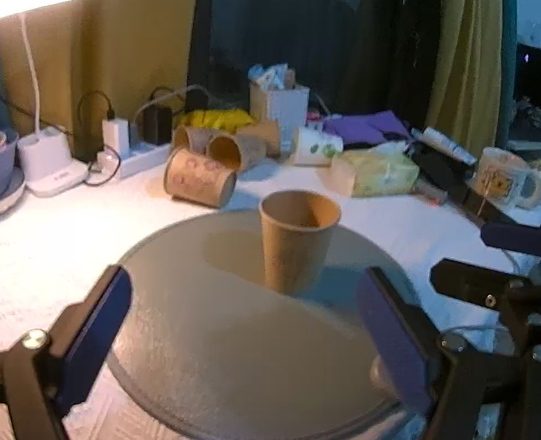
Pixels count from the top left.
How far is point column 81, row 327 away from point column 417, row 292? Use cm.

33.6

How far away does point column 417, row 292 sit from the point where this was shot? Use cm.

33.8

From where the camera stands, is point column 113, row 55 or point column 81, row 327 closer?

point column 81, row 327

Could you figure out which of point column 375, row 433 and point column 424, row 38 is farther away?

point column 424, row 38

